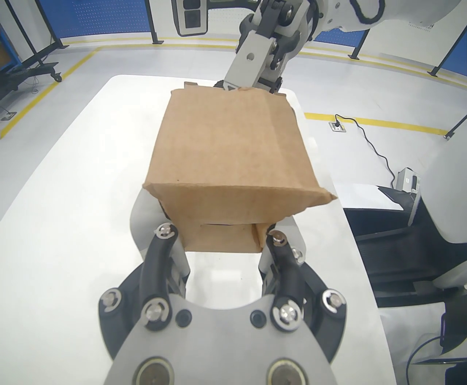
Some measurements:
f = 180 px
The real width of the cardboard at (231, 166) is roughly 86 millimetres.
